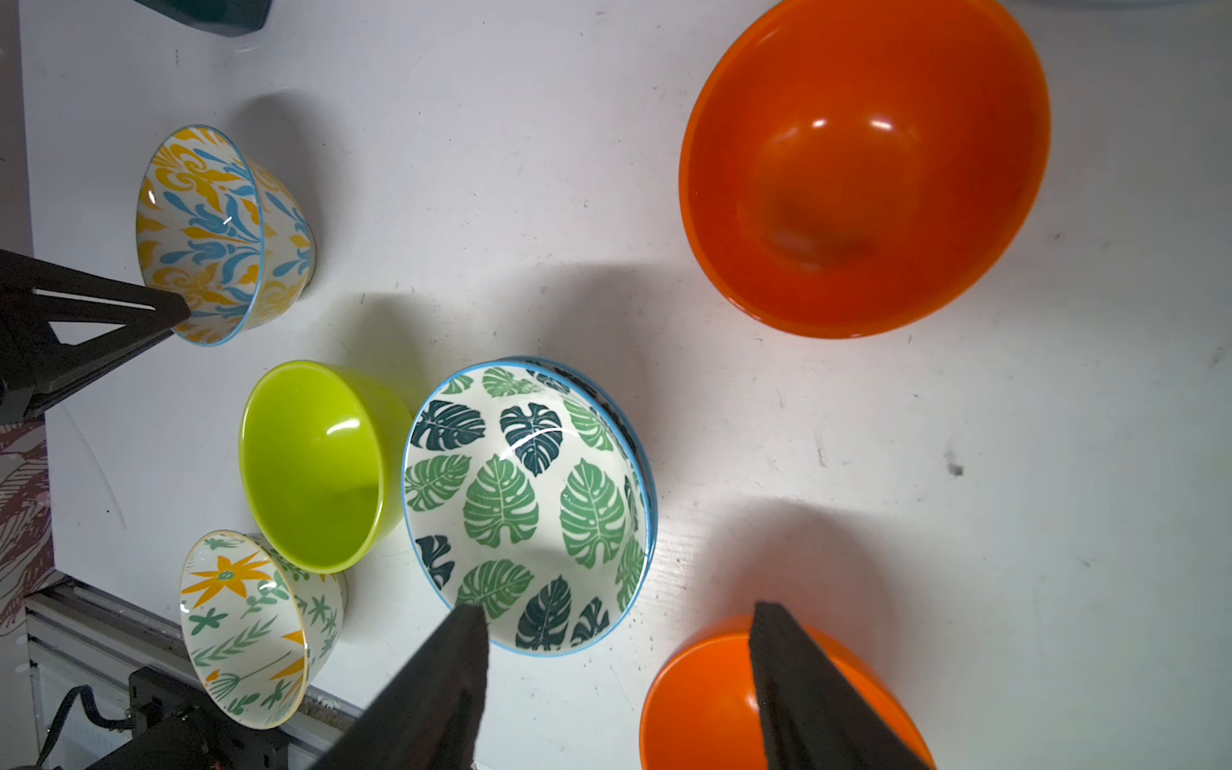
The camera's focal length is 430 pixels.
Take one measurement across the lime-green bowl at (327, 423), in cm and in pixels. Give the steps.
True span ≈ 11.0 cm
Opposite edges: (309, 570), (332, 365)
Span in pixels = √((332 − 309)² + (570 − 365)²) = 206 px
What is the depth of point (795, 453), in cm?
20.9
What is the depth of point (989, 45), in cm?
14.3
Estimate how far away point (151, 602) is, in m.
0.397
